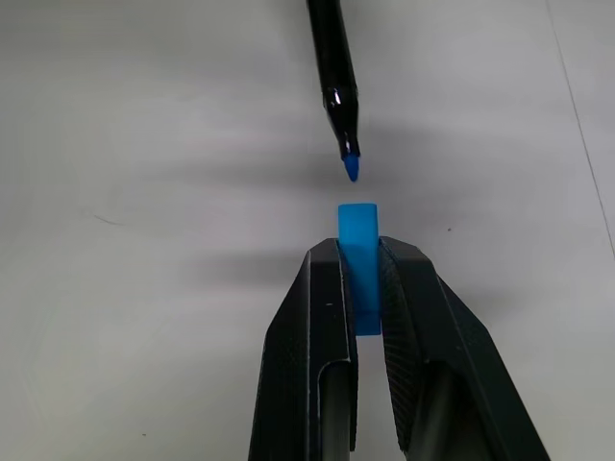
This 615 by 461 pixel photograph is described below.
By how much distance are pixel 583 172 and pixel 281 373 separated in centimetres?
29.3

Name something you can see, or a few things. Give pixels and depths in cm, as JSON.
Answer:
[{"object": "light blue cap", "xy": [357, 240], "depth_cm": 9.4}]

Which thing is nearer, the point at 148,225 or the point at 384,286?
the point at 384,286

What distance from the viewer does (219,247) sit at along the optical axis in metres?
0.170

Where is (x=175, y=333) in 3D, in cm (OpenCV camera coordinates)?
(-5.1, 4.2, 15.3)

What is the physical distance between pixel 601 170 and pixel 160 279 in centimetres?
30.3

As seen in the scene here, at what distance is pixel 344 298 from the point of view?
0.070 m

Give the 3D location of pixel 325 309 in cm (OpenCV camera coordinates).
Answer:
(0.4, 1.4, 6.8)

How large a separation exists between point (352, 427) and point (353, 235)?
1.71 inches

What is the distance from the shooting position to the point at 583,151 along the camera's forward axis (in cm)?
27.0

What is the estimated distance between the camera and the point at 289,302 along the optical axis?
0.071 metres

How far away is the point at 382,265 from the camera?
0.088 m

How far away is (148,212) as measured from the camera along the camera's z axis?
16.6 centimetres

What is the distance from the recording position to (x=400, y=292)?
7.2cm

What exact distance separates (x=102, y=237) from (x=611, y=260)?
0.995 feet

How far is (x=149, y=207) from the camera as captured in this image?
16.7 centimetres

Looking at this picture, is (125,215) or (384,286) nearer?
(384,286)
